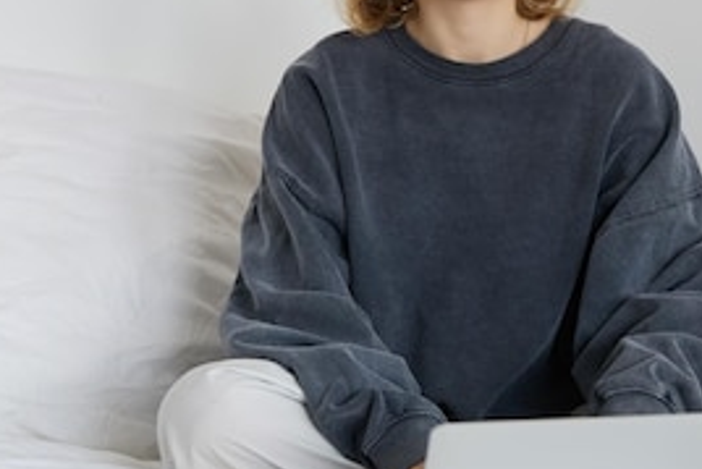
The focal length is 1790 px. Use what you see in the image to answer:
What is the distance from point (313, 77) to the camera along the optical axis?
167 centimetres

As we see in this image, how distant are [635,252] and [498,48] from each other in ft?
0.86

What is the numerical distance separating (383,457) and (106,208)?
1.99ft

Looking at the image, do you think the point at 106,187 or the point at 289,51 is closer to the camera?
the point at 106,187

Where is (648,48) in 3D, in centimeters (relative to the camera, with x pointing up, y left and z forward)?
(22, -34, 204)

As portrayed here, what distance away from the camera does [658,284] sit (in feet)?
5.12

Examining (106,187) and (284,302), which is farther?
(106,187)

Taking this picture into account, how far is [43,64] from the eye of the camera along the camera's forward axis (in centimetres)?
211

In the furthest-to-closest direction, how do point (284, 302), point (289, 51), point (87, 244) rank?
1. point (289, 51)
2. point (87, 244)
3. point (284, 302)

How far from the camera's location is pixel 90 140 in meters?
1.91

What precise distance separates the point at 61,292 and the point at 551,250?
0.49m

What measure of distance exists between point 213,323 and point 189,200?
148 millimetres

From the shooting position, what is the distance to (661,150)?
160 centimetres

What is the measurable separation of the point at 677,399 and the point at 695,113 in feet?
2.19

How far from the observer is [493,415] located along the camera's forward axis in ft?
5.29

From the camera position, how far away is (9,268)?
1.78 meters

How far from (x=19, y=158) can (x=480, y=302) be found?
0.54 m

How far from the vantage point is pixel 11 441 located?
167 cm

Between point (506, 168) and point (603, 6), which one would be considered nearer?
point (506, 168)

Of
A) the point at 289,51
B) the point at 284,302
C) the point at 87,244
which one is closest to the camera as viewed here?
the point at 284,302

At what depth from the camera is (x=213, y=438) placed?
1.39 metres

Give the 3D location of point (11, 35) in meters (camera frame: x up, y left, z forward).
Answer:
(0.23, 0.39, 2.08)

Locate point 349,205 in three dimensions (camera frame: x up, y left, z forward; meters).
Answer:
(0.03, 0.00, 1.62)
